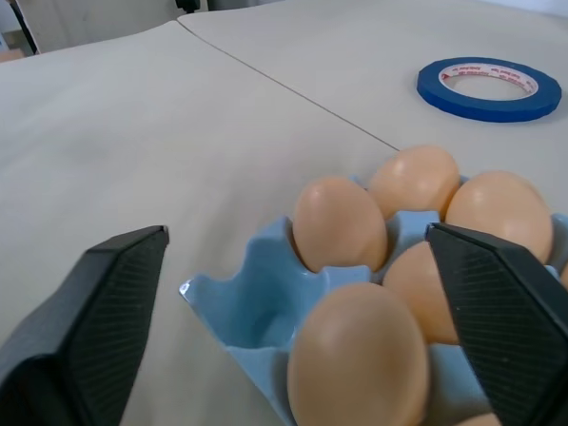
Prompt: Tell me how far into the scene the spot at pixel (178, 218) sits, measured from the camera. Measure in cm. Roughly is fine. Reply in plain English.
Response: 23cm from the camera.

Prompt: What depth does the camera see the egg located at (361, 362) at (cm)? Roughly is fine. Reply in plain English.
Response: That's 11cm.

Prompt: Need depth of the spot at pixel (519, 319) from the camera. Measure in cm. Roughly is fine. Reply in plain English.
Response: Roughly 7cm from the viewpoint.

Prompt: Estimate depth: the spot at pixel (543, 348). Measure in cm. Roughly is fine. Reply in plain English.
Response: That's 6cm.

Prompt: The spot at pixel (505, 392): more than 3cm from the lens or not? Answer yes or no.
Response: yes

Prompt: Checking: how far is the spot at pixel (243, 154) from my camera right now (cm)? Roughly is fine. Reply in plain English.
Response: Approximately 28cm.

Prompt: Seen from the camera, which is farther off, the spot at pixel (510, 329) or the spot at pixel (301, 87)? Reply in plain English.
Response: The spot at pixel (301, 87) is the more distant one.

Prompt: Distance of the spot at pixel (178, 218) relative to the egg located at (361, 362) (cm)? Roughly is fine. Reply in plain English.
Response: It comes to 16cm.

